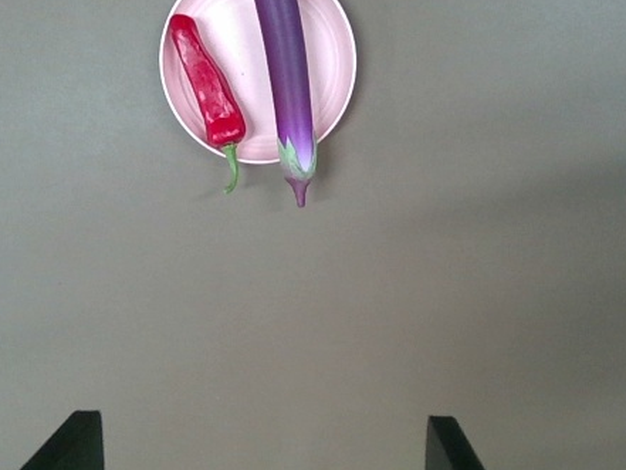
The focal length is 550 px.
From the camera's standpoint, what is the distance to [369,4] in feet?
1.829

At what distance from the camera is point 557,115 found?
1.896ft

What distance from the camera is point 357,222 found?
613 millimetres

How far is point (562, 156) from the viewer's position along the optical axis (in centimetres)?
58.8

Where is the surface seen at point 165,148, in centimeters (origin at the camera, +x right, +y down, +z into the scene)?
(-16.2, -9.5, 60.0)

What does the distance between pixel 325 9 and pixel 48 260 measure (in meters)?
0.420

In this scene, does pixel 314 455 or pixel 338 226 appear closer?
pixel 338 226

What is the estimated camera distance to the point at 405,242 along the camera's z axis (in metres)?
0.616

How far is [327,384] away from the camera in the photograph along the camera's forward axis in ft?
2.171

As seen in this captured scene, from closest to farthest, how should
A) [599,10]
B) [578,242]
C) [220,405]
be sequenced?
[599,10], [578,242], [220,405]

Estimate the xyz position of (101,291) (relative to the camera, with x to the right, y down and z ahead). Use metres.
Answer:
(-0.250, 0.067, 0.642)

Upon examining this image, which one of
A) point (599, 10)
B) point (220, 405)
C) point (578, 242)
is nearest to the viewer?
point (599, 10)

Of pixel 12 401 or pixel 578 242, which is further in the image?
pixel 12 401

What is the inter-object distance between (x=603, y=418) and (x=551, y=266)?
207mm

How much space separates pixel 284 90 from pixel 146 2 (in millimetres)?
184

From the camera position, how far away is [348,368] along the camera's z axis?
0.655m

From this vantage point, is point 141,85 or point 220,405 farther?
point 220,405

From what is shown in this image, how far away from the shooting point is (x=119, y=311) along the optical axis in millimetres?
648

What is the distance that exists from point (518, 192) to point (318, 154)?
8.66 inches

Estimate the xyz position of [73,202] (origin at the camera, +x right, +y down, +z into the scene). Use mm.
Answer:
(-273, -37, 617)

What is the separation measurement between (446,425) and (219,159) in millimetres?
494

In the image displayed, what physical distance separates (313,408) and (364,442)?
0.078 m

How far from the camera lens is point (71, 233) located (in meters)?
0.626
